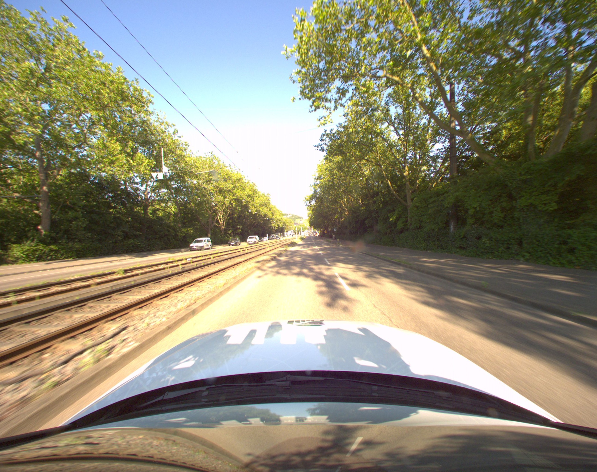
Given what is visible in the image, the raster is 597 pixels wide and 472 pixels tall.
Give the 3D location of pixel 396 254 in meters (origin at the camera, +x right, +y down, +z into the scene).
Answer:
(6.66, 1.36, 15.94)

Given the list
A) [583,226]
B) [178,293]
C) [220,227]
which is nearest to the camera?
[178,293]

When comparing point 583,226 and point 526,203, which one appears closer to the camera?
point 583,226

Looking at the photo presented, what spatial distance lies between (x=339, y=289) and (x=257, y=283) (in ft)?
9.16

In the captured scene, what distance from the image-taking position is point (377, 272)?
9.43 meters

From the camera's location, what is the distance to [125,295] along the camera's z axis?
590 centimetres

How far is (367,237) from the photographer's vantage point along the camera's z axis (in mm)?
34920

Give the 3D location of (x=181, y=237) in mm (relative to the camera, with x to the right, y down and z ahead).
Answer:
(-21298, 475, 39159)

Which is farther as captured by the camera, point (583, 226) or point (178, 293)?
point (583, 226)

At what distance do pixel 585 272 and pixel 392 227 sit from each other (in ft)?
53.6

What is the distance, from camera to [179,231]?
3927 cm

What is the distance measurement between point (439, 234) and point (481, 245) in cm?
425

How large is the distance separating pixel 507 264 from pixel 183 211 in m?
48.5

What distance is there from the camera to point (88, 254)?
20783 mm

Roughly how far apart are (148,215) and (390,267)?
33.0 m

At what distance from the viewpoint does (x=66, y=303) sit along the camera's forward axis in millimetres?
5238

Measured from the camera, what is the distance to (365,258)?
1565 cm

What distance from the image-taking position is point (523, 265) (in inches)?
335

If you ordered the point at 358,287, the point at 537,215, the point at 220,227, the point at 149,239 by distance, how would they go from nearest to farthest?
the point at 358,287 < the point at 537,215 < the point at 149,239 < the point at 220,227

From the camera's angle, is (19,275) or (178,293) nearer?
(178,293)

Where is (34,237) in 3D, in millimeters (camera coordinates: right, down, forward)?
(-20564, 244, 17115)

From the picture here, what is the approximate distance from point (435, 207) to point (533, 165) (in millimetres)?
7065

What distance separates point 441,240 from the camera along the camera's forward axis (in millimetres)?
15588
